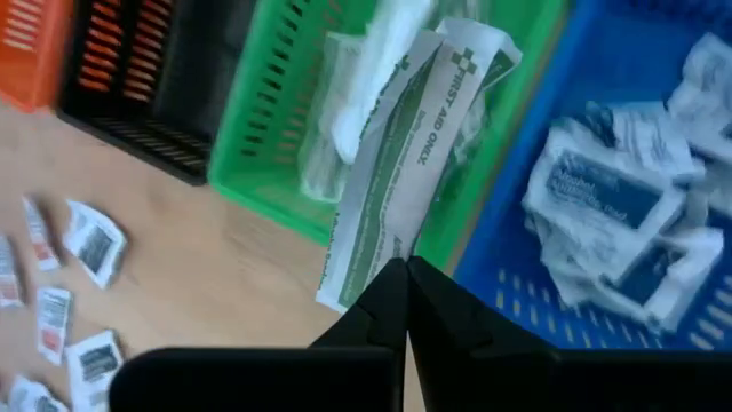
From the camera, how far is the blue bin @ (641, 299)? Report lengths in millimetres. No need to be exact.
142 millimeters

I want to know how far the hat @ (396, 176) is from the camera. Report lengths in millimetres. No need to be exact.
I'd need a view that shows the hat, and this one doesn't.

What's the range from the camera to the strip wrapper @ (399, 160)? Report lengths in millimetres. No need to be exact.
109 millimeters

